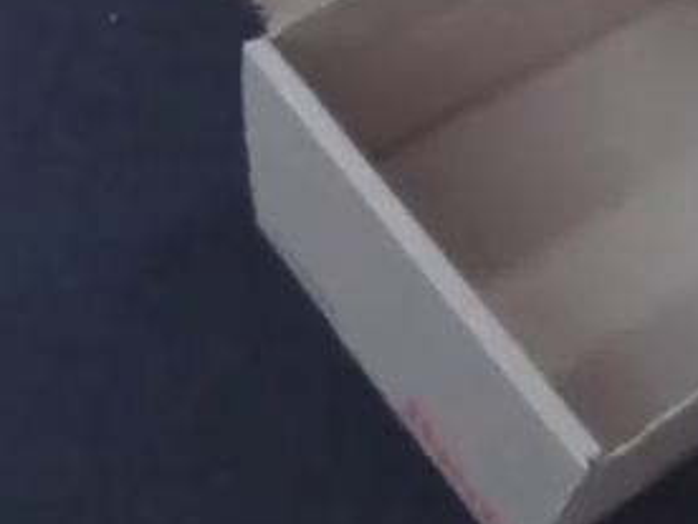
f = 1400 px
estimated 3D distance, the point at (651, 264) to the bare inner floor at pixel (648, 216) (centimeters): 1.6
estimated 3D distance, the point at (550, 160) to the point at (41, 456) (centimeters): 17.2
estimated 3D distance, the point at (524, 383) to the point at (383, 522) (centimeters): 9.3
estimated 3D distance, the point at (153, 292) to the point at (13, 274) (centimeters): 4.1
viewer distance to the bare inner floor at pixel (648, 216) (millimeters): 408
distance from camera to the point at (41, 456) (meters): 0.366
